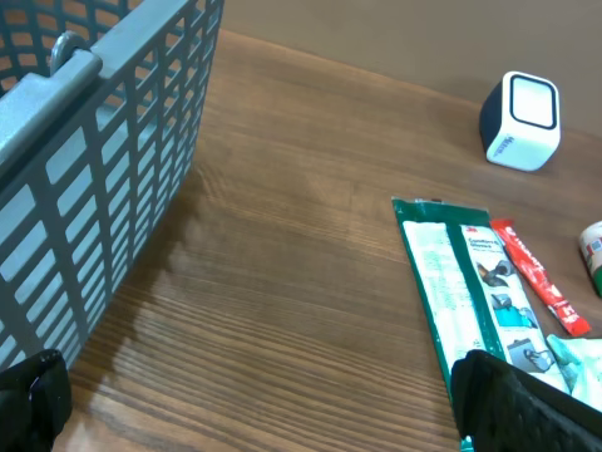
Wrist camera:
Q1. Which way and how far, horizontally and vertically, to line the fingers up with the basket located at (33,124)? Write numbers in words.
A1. left: seven centimetres; up: four centimetres

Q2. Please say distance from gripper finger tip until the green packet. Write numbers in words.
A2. forty-one centimetres

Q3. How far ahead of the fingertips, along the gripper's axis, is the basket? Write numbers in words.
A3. six centimetres

